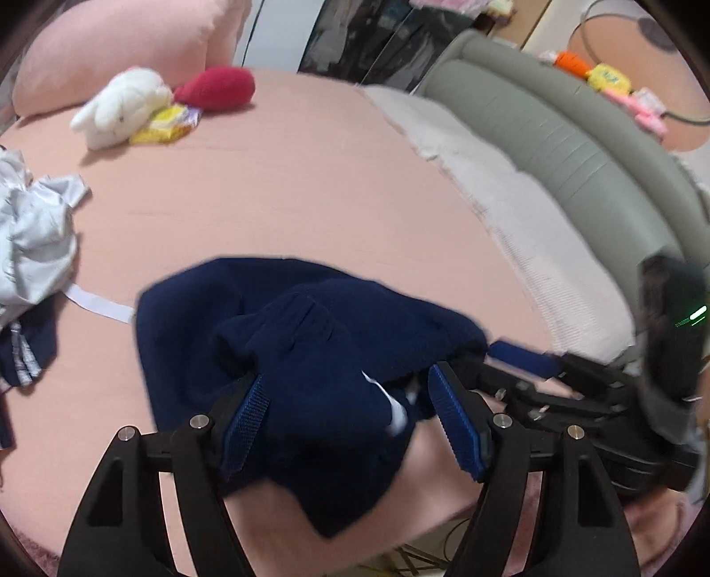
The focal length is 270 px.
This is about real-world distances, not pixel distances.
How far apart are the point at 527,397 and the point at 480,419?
6.5 cm

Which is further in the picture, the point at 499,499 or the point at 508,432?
the point at 508,432

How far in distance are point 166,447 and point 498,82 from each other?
1374mm

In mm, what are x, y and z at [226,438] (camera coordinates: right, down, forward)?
(-38, 44, 69)

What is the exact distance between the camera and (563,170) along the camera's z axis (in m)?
0.661

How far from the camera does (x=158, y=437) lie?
2.49 inches

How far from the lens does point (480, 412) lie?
0.261 feet

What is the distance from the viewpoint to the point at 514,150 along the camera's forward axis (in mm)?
803

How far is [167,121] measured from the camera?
13.16 inches

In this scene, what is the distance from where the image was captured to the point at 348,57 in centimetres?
132.8

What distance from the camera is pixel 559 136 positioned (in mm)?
644

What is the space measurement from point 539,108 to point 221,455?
4.038 feet

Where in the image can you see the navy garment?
(284, 351)

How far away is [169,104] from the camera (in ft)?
1.141

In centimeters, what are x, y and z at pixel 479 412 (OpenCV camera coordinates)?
(4.3, 4.0, 8.0)

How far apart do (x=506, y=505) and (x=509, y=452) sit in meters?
0.020
